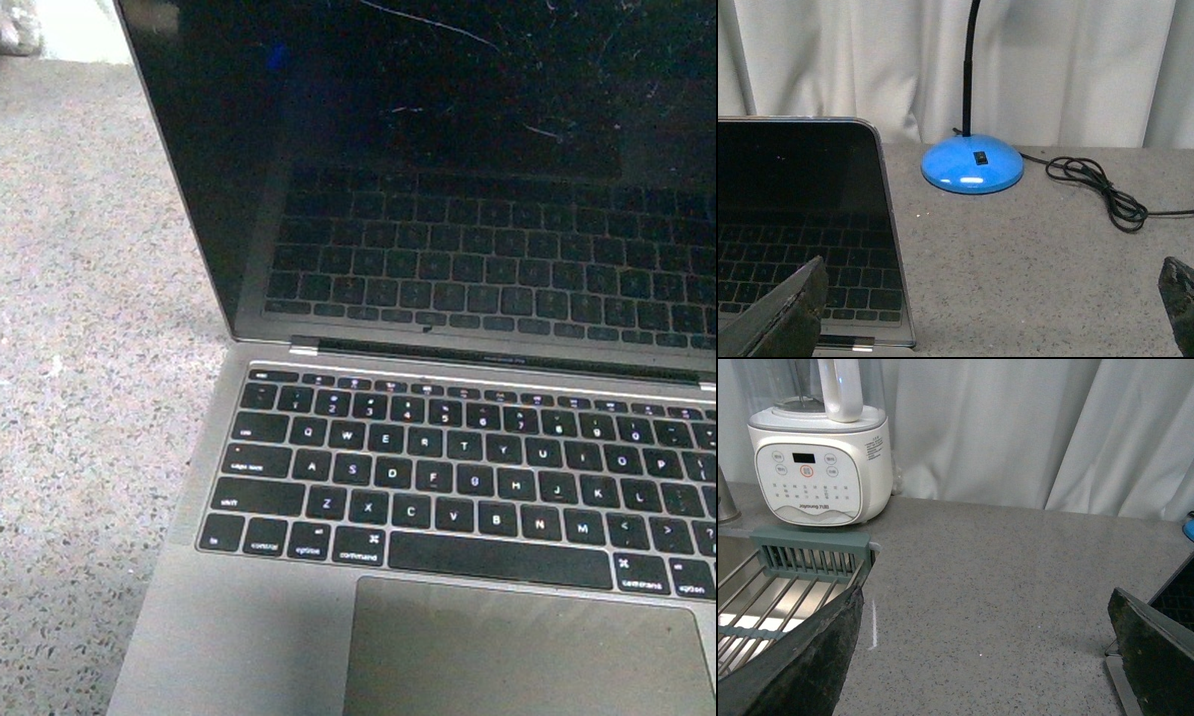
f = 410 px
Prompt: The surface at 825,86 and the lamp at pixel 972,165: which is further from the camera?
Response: the surface at 825,86

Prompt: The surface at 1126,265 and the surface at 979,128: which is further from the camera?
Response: the surface at 979,128

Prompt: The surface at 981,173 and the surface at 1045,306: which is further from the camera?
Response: the surface at 981,173

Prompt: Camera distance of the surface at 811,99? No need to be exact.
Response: 653 millimeters

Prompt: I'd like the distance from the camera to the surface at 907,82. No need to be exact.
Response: 611 millimeters

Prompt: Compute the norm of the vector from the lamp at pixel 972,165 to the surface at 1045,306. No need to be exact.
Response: 230 millimeters

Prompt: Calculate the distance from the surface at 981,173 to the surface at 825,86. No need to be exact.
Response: 304 millimeters

